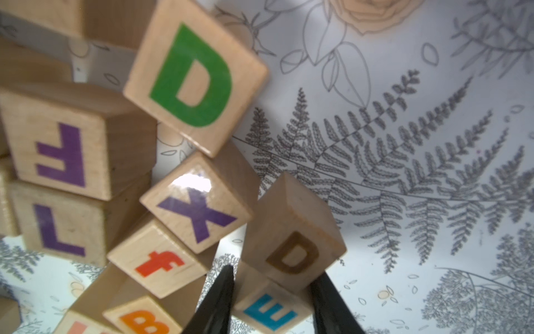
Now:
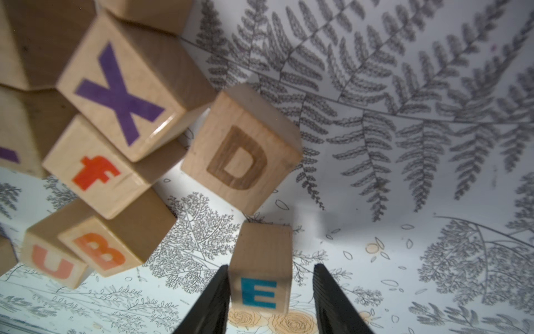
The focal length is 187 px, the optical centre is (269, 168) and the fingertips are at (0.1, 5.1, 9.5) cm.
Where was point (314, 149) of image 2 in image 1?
[339, 218]
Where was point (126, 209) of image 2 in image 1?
[181, 288]
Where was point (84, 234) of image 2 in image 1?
[132, 311]
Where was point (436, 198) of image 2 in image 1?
[437, 254]
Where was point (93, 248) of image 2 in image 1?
[138, 323]
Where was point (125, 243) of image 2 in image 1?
[172, 316]
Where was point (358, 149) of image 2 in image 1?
[376, 219]
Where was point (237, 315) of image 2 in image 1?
out of view
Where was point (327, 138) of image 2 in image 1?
[350, 211]
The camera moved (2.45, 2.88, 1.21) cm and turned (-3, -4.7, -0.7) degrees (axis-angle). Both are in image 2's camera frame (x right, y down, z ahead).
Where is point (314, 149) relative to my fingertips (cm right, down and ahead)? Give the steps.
Same point in image 1: (339, 218)
Lens distortion: small, but non-square pixels can throw off triangulation
Estimated depth ≈ 8.6 cm
Right of the camera = (x - centre x) · depth / focal length = (314 - 269) · 8.6 / 187 = 2.1 cm
Down from the camera = (y - centre y) · depth / focal length = (149 - 168) · 8.6 / 187 = -0.9 cm
From the fingertips = (right, down, depth) - fingertips = (2.1, -0.9, 8.6) - (0.1, 5.1, 9.5) = (2.0, -6.0, -0.9) cm
Is that point where the fingertips would close? no
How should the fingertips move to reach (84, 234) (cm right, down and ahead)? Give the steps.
Same point in image 1: (132, 311)
Lens distortion: small
Corrected for the turn = (132, 311) rotated by (3, 4.7, 0.7) degrees = (157, 288)
Parallax in x = 157 - 84 = 73 px
Pixels from centre = 157 - 269 = -112 px
Depth = (focal length · move right - pixels from centre · move ahead) / parallax = (187 · 2.45 - (-112) · 1.21) / 73 = (458.15 - (-135.52)) / 73 = 593.67 / 73 = 8.1 cm
Right of the camera ≈ -8.1 cm
Down from the camera ≈ 2.7 cm
From the fingertips = (right, down, depth) - fingertips = (-8.1, 2.7, 8.1) - (0.1, 5.1, 9.5) = (-8.2, -2.4, -1.4) cm
Is that point where the fingertips would close? no
